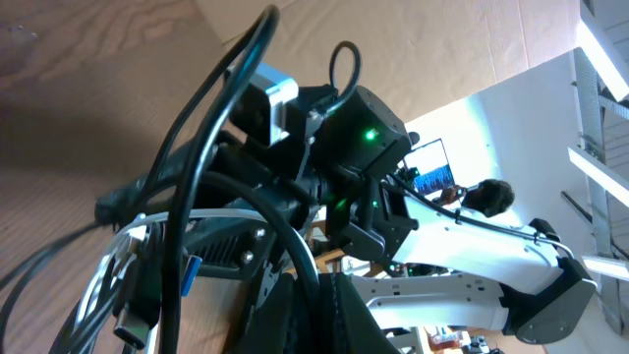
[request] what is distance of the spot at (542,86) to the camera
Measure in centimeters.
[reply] 370.6
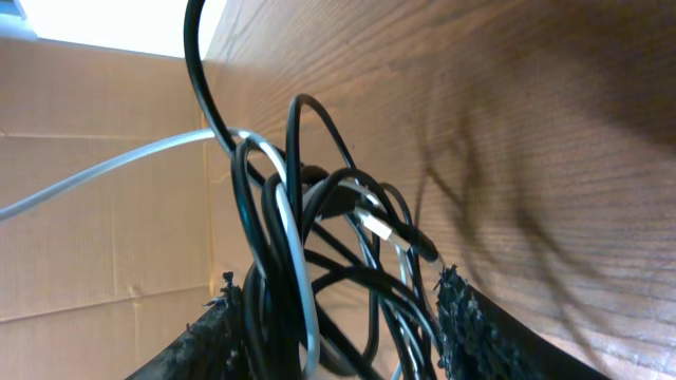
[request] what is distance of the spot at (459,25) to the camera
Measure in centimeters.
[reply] 19.7
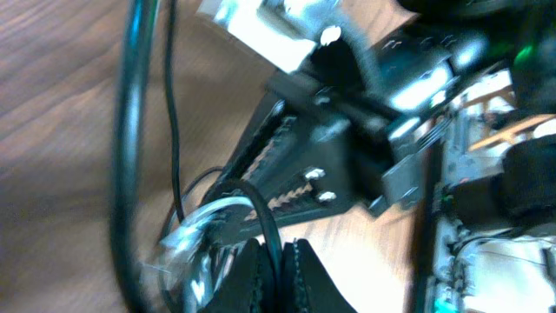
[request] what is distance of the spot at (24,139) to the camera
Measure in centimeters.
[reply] 21.3
